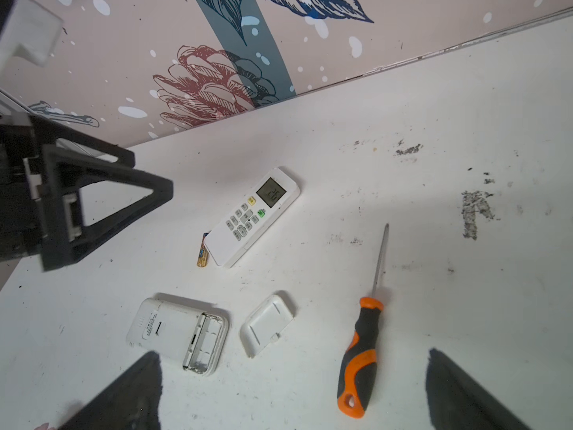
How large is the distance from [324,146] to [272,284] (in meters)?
0.178

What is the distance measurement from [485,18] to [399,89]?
0.135 meters

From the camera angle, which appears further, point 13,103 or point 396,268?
point 13,103

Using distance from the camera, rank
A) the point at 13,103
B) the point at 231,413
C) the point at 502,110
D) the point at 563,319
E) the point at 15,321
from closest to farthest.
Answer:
the point at 563,319, the point at 231,413, the point at 502,110, the point at 15,321, the point at 13,103

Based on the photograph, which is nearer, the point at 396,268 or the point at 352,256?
the point at 396,268

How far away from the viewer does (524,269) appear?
195 millimetres

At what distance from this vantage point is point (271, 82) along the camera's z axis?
459 millimetres

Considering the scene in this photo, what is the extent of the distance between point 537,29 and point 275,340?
0.427 m

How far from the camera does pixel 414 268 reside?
0.230 meters

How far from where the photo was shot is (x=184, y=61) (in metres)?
0.464

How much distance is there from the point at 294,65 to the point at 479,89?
264 millimetres

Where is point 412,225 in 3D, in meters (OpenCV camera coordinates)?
(0.120, 0.010, 0.248)

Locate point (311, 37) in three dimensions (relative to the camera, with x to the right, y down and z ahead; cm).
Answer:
(3.8, -24.5, 39.0)

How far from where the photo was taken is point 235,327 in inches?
11.06

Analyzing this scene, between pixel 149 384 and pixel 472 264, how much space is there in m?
0.232

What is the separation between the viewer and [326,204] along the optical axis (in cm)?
30.4

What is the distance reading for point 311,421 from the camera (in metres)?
0.212

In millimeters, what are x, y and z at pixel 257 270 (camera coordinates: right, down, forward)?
(-32, 59, 302)

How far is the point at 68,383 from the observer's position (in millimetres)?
350

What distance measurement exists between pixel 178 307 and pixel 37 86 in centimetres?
59.5

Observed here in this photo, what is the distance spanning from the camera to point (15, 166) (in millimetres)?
180

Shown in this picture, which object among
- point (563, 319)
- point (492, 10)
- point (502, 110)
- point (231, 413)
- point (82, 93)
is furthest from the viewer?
point (82, 93)

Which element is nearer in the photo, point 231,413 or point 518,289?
point 518,289
